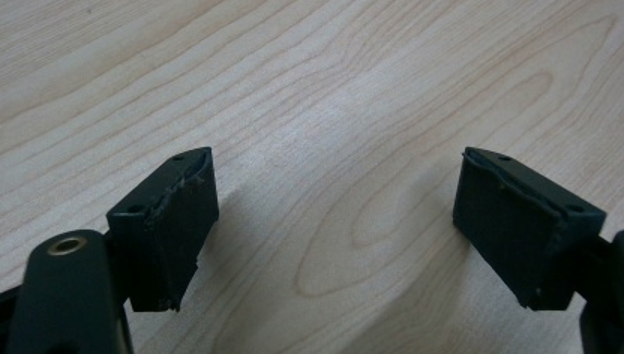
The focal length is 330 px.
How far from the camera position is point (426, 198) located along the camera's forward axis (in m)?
0.104

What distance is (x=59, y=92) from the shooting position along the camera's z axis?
0.123 m

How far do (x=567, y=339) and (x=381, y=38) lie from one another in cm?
11.9

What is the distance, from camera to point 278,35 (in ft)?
0.441

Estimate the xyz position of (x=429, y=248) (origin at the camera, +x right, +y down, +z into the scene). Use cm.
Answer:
(3.5, 2.1, 9.7)

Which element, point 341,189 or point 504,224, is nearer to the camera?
point 504,224

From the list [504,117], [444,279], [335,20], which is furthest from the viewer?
[335,20]

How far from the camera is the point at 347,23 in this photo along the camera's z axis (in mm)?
138

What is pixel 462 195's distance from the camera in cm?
8.7

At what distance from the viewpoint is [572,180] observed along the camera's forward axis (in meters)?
0.107

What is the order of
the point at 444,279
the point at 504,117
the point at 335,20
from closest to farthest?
the point at 444,279, the point at 504,117, the point at 335,20

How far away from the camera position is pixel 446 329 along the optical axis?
88 millimetres

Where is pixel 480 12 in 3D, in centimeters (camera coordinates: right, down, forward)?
(7.4, -7.2, 14.0)

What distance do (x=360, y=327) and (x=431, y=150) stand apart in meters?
0.062

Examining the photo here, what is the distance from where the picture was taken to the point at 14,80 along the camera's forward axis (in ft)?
0.410

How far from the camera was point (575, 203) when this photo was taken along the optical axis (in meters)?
0.062

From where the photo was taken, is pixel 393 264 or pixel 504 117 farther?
pixel 504 117

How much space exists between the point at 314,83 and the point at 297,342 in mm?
88

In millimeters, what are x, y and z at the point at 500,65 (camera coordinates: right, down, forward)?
(75, -44, 128)

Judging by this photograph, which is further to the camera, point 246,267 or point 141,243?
point 246,267

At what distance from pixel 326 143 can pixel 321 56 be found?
0.132ft

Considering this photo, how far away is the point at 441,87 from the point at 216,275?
10.3 centimetres
